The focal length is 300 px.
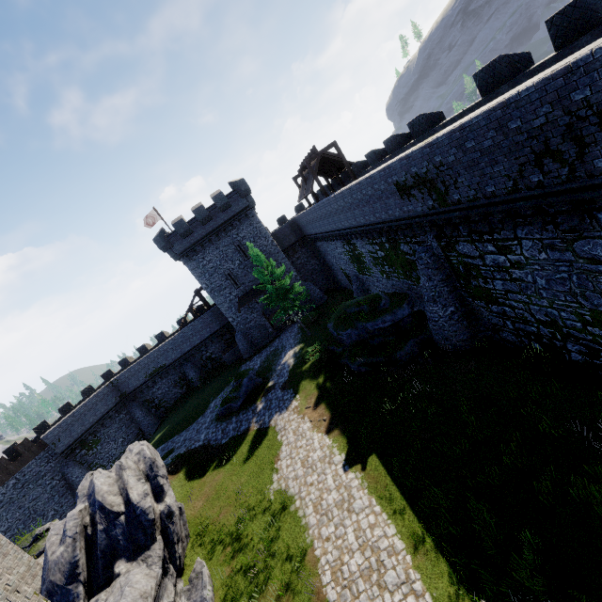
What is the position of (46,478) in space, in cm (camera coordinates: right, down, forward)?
(-2651, 1847, 3136)

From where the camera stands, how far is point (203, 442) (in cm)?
2311

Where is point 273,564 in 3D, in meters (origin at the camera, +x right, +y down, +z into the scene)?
(-1.09, 10.36, 11.82)

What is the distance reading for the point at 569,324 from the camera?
10.6m

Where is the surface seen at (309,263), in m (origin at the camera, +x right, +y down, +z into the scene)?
(1.17, -4.87, 39.47)

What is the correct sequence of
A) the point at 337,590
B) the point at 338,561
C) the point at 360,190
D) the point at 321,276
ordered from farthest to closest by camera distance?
the point at 321,276
the point at 360,190
the point at 338,561
the point at 337,590

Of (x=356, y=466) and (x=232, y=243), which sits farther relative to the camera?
(x=232, y=243)

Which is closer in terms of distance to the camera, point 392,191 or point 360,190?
point 392,191

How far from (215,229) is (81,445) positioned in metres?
28.7

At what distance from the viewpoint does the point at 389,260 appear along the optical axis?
20.8 m

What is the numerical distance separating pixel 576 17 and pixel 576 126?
5.26 m

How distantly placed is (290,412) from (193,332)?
2221 cm

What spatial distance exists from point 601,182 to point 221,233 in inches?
1254

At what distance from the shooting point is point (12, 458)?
1277 inches

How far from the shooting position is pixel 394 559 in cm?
980

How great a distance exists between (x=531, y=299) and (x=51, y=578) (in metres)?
19.9

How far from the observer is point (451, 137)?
9352mm

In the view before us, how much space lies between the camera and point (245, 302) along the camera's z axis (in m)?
35.2

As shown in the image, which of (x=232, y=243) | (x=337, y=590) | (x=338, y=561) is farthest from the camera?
(x=232, y=243)

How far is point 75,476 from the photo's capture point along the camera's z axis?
3231 cm

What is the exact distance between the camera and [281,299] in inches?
1063

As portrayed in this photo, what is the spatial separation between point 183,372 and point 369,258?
1137 inches

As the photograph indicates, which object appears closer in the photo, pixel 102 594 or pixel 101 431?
pixel 102 594
